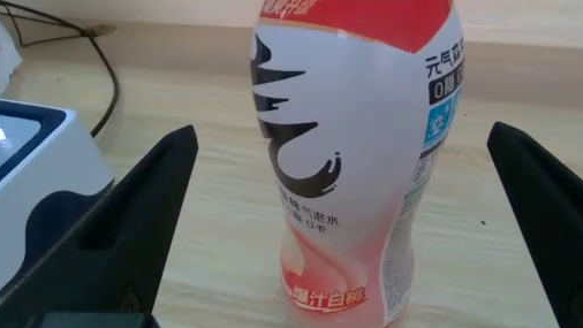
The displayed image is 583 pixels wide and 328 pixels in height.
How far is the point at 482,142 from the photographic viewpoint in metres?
0.30

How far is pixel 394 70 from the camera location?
0.283 ft

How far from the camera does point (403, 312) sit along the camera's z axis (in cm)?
20.6

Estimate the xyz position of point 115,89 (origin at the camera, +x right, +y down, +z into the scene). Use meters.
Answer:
(-0.185, -0.080, 0.416)

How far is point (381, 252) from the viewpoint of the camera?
0.14 m

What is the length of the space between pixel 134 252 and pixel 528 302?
20.9 cm

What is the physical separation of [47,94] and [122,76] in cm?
7.8

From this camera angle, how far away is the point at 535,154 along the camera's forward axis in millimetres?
99

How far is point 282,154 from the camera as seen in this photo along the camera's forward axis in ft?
0.37

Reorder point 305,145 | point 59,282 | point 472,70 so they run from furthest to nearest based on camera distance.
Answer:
point 472,70 → point 305,145 → point 59,282

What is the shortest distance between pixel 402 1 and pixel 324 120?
0.03 m

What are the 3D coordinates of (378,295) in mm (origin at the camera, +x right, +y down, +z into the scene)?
(36, 54, 157)

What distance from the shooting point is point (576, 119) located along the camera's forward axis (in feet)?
1.01

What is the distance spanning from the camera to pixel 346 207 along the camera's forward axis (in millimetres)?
116

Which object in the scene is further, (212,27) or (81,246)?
(212,27)

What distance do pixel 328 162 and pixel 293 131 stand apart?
0.01 m

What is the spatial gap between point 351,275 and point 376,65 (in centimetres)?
9.0

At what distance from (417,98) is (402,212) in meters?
0.05

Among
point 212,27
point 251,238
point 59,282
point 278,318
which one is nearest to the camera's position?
point 59,282

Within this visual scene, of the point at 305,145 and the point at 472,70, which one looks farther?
the point at 472,70

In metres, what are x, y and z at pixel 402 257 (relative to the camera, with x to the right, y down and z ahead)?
(0.046, 0.038, 0.154)

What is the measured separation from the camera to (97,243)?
0.08 m

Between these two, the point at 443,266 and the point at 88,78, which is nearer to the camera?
the point at 443,266
